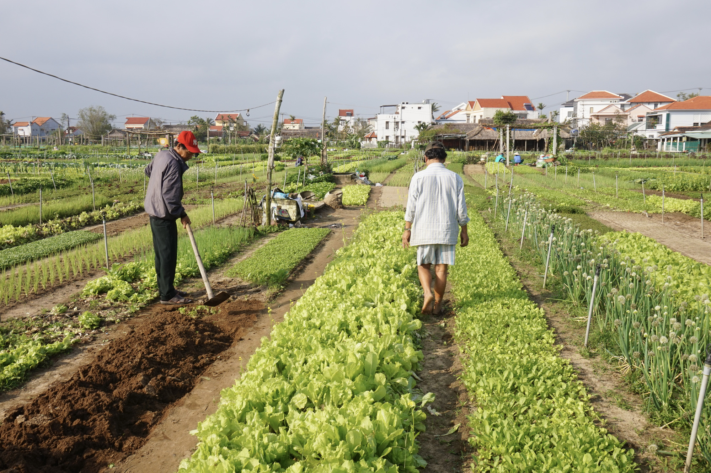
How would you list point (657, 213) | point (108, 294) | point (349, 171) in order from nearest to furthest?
point (108, 294) → point (657, 213) → point (349, 171)

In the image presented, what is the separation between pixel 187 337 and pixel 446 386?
274cm

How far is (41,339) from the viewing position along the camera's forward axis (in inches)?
190

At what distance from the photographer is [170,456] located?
10.4 feet

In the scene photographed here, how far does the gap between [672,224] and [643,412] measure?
11.5 m

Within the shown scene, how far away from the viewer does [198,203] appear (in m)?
16.5

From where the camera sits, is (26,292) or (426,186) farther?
(26,292)

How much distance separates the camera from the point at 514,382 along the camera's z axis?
11.6 feet

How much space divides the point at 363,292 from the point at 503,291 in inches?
69.8

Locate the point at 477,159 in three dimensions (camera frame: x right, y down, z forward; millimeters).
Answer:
(10502, -6585, 39844)

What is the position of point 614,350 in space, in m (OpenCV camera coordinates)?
(2.40, 1.06, 4.31)

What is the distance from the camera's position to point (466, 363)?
4.09 m

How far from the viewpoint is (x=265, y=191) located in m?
18.1

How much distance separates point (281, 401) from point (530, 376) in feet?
6.30

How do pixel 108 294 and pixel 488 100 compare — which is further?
pixel 488 100

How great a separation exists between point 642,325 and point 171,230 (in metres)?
5.20

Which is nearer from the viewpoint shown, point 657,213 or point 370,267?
point 370,267

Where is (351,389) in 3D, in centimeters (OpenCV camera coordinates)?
(-3, 103, 314)

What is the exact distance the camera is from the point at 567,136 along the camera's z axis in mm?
51875

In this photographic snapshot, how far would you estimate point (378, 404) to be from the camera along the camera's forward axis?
9.61 ft

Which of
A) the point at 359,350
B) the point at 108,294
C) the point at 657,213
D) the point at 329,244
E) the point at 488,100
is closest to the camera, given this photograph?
the point at 359,350

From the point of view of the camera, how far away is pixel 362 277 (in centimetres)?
561

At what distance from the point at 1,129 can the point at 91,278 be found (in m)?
80.9
